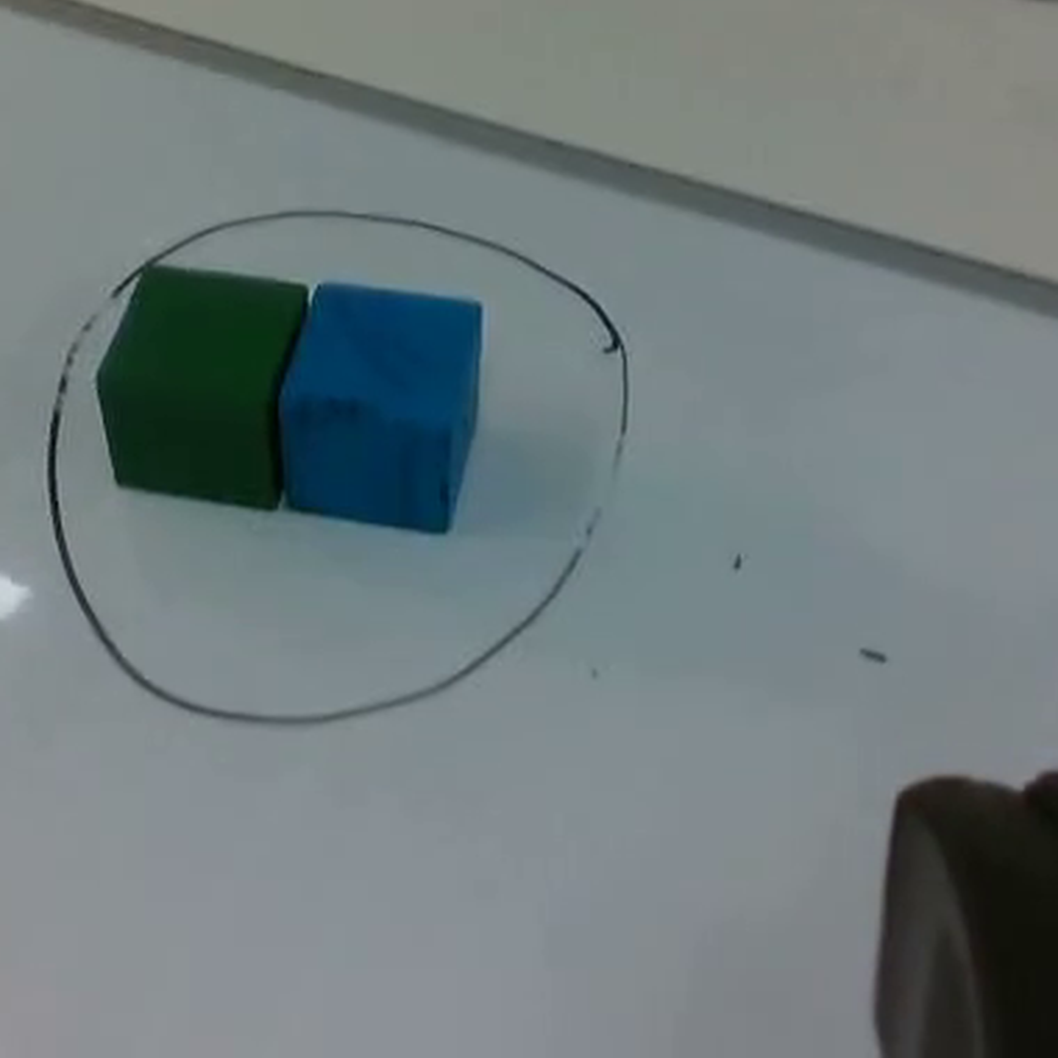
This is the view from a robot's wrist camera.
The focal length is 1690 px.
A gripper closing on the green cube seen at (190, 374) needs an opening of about 5.0 centimetres.
